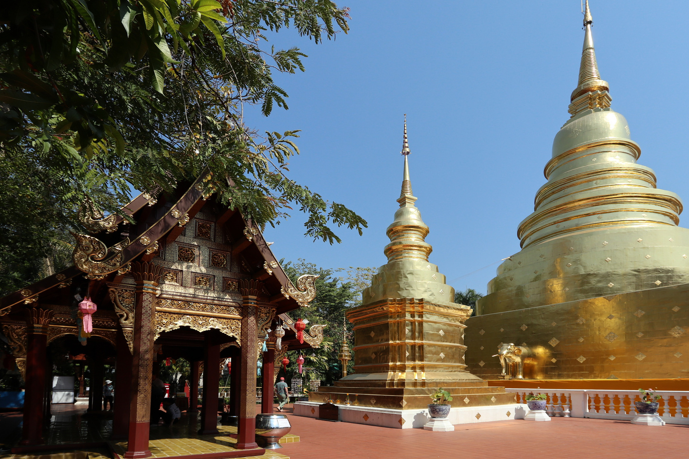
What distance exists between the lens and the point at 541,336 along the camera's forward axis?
19784 mm

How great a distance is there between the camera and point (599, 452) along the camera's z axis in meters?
9.21

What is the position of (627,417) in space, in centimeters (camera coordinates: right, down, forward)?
(872, 581, 1480)

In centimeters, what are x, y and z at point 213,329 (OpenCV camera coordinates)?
(-257, 197, 968)

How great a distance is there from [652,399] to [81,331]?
1479cm

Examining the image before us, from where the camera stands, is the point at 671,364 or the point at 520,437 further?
the point at 671,364

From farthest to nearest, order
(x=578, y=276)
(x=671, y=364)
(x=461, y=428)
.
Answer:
1. (x=578, y=276)
2. (x=671, y=364)
3. (x=461, y=428)

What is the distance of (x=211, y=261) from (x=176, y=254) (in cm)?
64

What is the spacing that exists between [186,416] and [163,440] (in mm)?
7234

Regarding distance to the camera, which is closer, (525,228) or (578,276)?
(578,276)

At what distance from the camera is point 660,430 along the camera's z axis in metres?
12.5

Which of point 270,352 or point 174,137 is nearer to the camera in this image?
point 174,137

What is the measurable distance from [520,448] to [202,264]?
7361 millimetres

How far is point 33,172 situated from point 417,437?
383 inches

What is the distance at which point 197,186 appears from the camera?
7.92 meters

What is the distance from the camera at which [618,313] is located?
17911 mm

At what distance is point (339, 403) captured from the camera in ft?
56.5

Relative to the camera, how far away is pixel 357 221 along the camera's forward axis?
7.88 metres

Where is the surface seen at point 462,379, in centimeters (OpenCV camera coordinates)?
(410, 520, 1686)

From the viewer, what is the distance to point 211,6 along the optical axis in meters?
3.07

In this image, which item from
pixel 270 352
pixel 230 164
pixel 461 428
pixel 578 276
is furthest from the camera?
pixel 578 276

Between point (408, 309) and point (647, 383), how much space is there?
804cm

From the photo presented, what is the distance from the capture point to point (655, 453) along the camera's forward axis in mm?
9070
